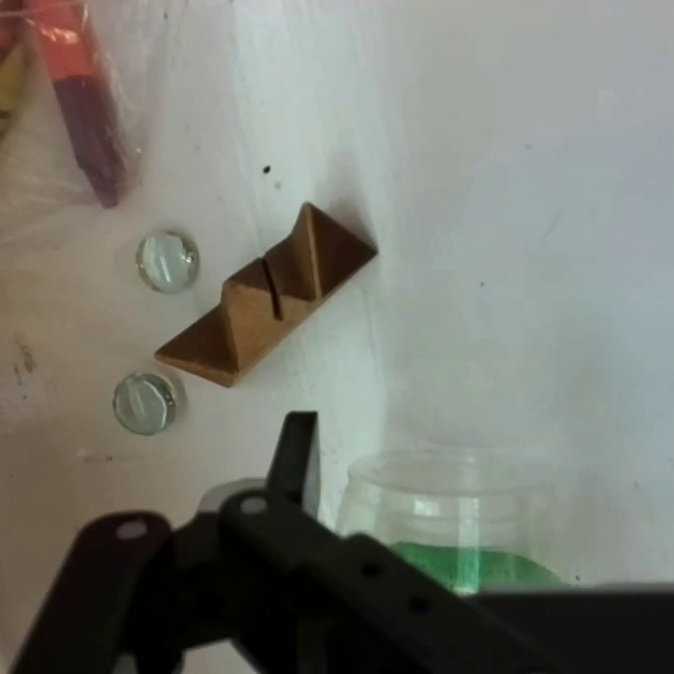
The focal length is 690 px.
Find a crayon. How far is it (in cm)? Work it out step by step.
Position in the image: (96, 153)
Edge pixels: (60, 106), (108, 89)
Size in pixels = √((108 − 60)² + (106 − 89)²) = 51 px
Actual size ≈ 1.4 cm
Distance = focal length × actual size / size in pixels = 690 × 1.4 / 51 = 18.9 cm
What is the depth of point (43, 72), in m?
0.191
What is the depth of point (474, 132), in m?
0.178
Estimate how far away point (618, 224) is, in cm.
17.5
